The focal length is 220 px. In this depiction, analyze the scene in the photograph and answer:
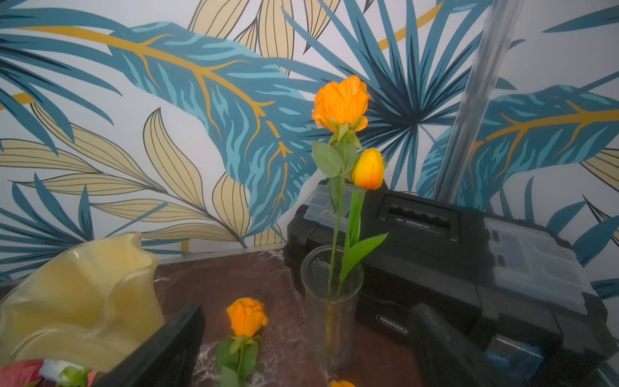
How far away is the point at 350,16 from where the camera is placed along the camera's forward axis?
0.376 metres

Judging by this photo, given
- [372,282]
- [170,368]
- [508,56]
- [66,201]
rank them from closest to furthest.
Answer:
1. [170,368]
2. [372,282]
3. [508,56]
4. [66,201]

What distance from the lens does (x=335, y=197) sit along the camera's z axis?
0.285 m

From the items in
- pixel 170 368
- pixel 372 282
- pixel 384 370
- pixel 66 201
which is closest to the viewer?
pixel 170 368

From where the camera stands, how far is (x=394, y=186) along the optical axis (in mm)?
571

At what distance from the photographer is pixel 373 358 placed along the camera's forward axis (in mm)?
370

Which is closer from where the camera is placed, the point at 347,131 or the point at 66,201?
the point at 347,131

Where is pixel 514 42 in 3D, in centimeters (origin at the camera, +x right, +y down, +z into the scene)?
(37.2, -24.3, 38.2)

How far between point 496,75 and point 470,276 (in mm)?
373

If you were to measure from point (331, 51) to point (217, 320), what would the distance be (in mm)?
533

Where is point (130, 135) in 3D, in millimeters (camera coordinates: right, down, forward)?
(-339, -100, 425)

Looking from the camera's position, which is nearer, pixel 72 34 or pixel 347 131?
pixel 347 131

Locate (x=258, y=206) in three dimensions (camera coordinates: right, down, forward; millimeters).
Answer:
(-115, 37, 547)

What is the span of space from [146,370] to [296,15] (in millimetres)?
445

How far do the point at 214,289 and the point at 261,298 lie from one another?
0.374ft

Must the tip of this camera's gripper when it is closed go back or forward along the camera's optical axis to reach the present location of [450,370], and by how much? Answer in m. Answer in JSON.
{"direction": "back", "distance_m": 0.024}

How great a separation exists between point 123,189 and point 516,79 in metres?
0.802

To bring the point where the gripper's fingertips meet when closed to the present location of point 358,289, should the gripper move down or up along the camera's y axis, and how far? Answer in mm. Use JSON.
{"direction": "down", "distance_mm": 59}

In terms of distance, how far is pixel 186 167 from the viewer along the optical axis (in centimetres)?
47.3

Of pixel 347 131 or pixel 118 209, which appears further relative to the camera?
pixel 118 209

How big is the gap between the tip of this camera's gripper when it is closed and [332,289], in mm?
236

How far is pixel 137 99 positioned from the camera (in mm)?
397

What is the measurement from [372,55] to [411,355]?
1.653 ft

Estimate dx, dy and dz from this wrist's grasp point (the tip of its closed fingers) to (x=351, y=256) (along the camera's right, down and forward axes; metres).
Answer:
(0.058, 0.025, 0.174)

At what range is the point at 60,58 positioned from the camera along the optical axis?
0.352 m

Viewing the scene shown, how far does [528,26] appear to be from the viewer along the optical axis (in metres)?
0.359

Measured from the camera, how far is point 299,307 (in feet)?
1.470
